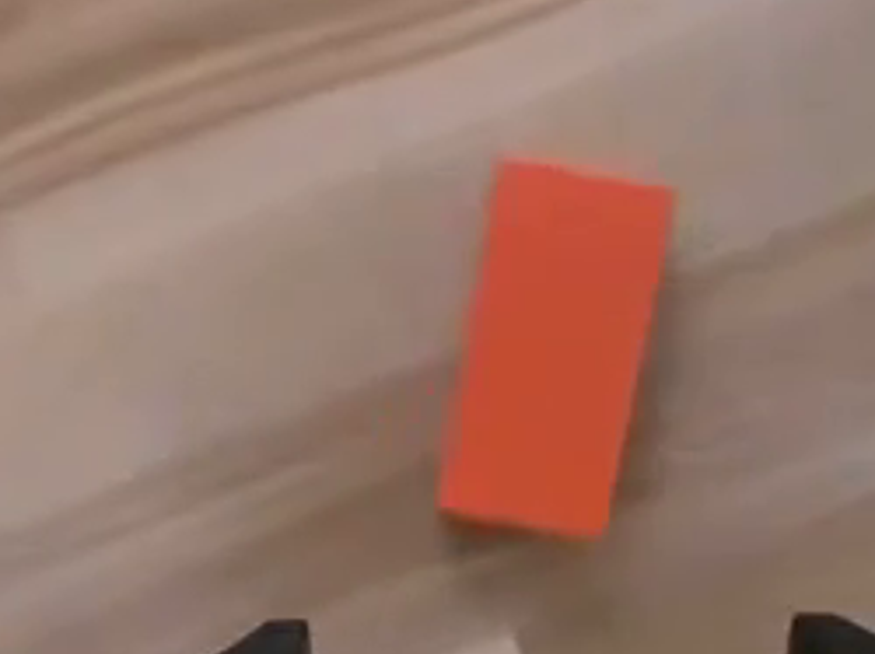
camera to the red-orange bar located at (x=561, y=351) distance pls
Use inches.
7.5 in.
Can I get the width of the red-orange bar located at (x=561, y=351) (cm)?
3.0 cm.
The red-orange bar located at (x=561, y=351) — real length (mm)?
61 mm.
